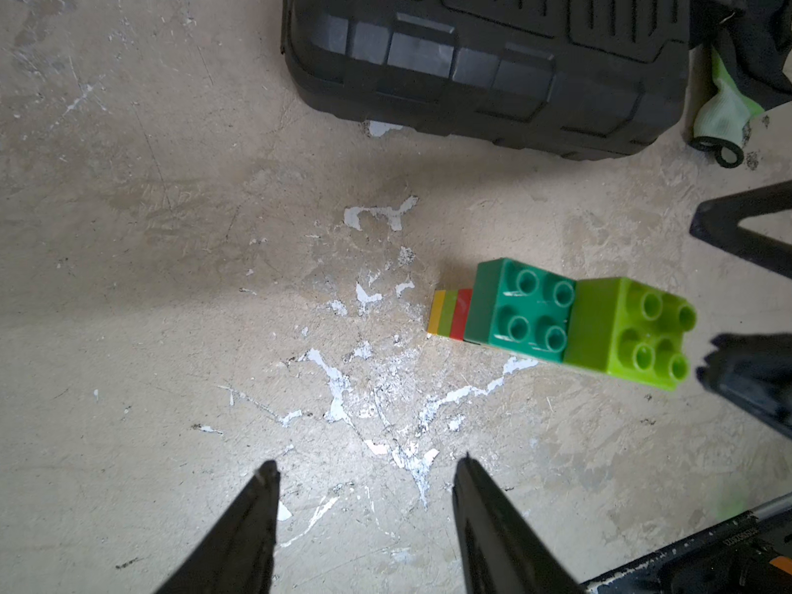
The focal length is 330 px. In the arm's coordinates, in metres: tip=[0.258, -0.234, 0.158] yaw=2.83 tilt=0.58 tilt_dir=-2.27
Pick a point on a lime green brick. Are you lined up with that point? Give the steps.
Lime green brick: at (630, 322)
Going straight down, the gripper lands at: (324, 380)
Error right in the picture ~ 0.086 m
Error up in the picture ~ 0.041 m
Picture right, in the arm's axes = (cos(yaw), sin(yaw)) = (cos(2.83), sin(2.83)) = (-0.952, 0.307)
Picture up, in the arm's axes = (-sin(yaw), cos(yaw)) = (-0.307, -0.952)
Move = error right * picture right + error up * picture up = 0.086 * (-0.952, 0.307) + 0.041 * (-0.307, -0.952) = (-0.094, -0.013) m
Goal = tip + move = (0.258, -0.234) + (-0.094, -0.013) = (0.164, -0.247) m
Length of the move = sqrt((-0.094)**2 + (-0.013)**2) = 0.095 m
Lined up (within 0.02 m)? 0.095 >= 0.02, so no
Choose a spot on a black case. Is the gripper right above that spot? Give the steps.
Black case: at (561, 77)
Going straight down, the gripper lands at: (324, 380)
Error right in the picture ~ 0.134 m
Error up in the picture ~ 0.180 m
Picture right, in the arm's axes = (cos(yaw), sin(yaw)) = (cos(2.83), sin(2.83)) = (-0.952, 0.307)
Picture up, in the arm's axes = (-sin(yaw), cos(yaw)) = (-0.307, -0.952)
Move = error right * picture right + error up * picture up = 0.134 * (-0.952, 0.307) + 0.180 * (-0.307, -0.952) = (-0.183, -0.130) m
Goal = tip + move = (0.258, -0.234) + (-0.183, -0.130) = (0.075, -0.364) m
Length of the move = sqrt((-0.183)**2 + (-0.130)**2) = 0.224 m
Lined up (within 0.02 m)? 0.224 >= 0.02, so no
